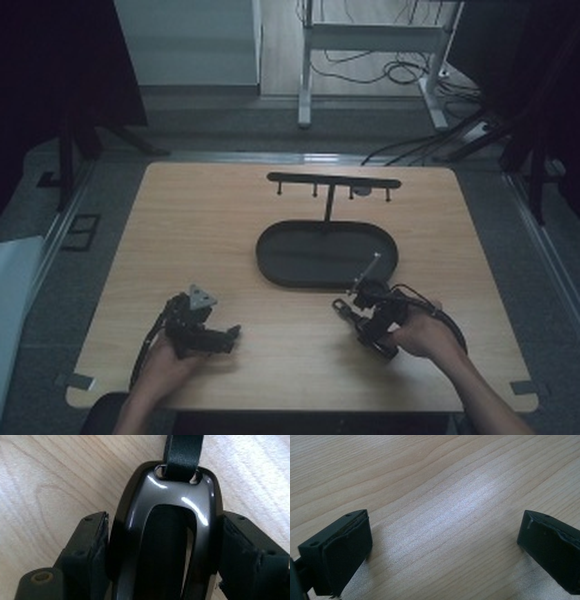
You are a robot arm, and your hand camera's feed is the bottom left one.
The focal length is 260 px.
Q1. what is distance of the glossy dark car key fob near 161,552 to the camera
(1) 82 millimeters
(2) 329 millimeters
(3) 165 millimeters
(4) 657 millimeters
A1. (1)

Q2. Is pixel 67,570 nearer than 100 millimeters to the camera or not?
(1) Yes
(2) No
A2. (1)

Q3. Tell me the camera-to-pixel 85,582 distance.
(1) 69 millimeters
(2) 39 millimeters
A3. (1)

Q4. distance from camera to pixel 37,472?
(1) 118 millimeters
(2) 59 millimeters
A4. (1)

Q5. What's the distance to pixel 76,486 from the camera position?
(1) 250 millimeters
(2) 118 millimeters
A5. (2)

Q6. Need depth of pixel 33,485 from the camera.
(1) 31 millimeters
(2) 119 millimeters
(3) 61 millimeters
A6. (2)

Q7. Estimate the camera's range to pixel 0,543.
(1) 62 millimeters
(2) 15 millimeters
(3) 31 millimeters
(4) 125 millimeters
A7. (4)

